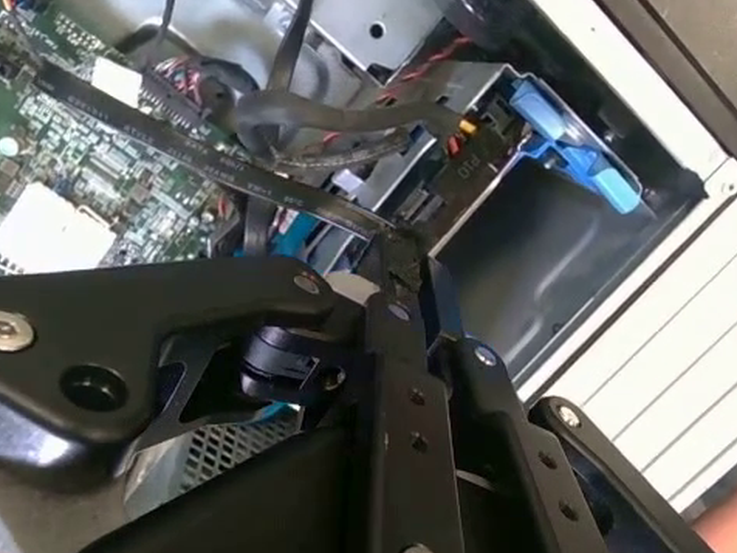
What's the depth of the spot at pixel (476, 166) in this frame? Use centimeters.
Depth: 16.9 cm.
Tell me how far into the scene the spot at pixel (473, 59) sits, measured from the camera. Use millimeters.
It's roughly 201 mm from the lens.
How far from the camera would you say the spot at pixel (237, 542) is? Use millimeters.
64 mm or so.
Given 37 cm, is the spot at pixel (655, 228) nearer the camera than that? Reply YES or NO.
YES
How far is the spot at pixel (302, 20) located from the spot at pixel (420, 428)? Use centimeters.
16.5 cm
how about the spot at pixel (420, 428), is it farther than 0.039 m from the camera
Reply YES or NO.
YES
